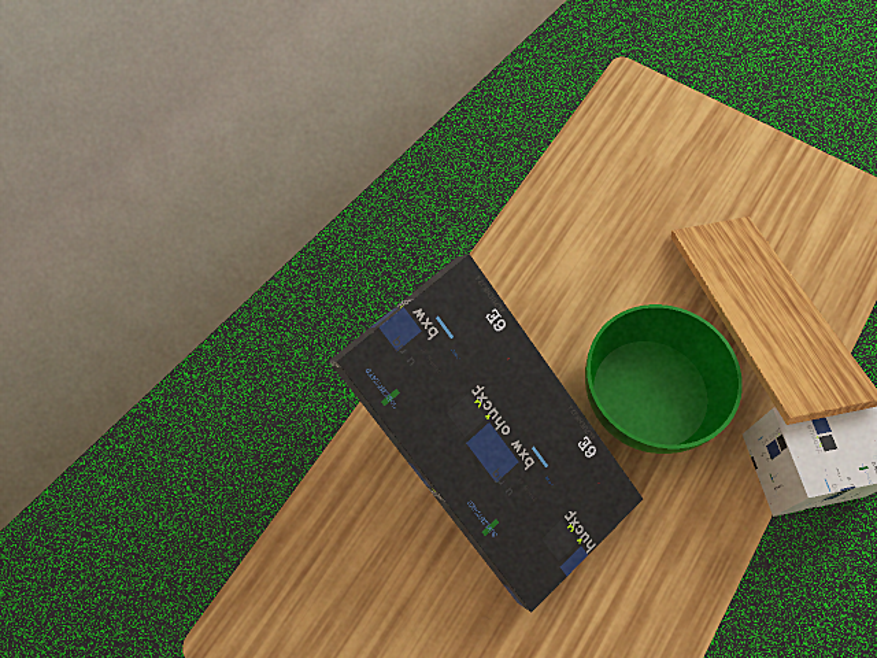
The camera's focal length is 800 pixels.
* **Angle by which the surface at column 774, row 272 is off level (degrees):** 19
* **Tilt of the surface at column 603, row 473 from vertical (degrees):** 59
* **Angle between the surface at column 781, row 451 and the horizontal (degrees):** 89
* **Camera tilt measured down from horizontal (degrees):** 66
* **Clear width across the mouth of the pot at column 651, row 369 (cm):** 11.1
